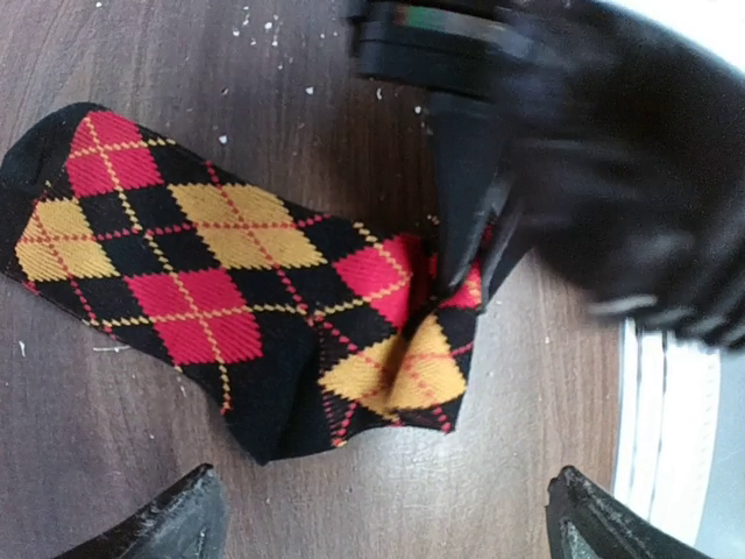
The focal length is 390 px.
The argyle sock appears at a camera distance of 5.3 inches.
Lining my fingers up with the argyle sock takes a sideways move of 1.4 inches left.
From the hand camera's perspective, the argyle sock is offset from the gripper centerline by 1.1 inches up.
